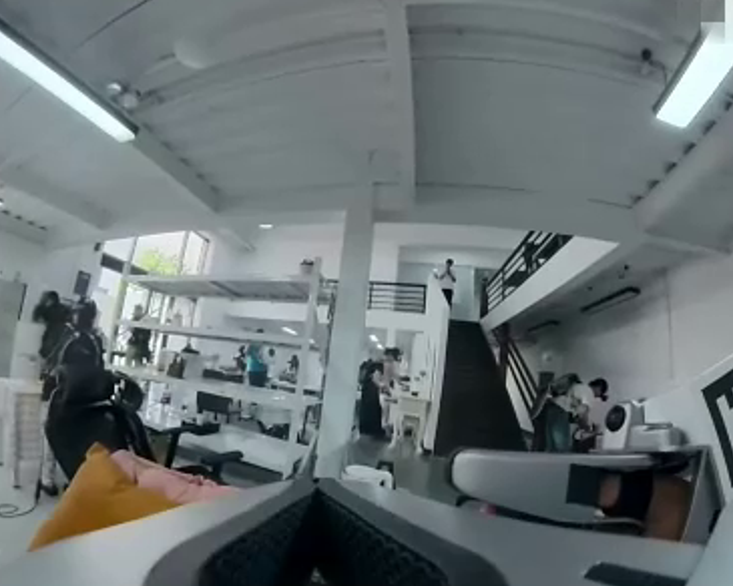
[INFO] pixel (350, 213) distance from viewpoint: 8.3 ft
[INFO] pixel (394, 300) to pixel (185, 267) straight line: 17.7 ft
[INFO] pixel (246, 444) range from camera: 6.5 ft
[INFO] depth of pixel (394, 300): 25.5 ft
[INFO] distance camera to pixel (169, 402): 7.9 ft
[INFO] pixel (175, 97) z distance from camera: 5.3 ft
[INFO] nearer of pixel (185, 267) and pixel (310, 163): pixel (310, 163)
[INFO] pixel (169, 402)–pixel (310, 163) distance: 8.4 ft
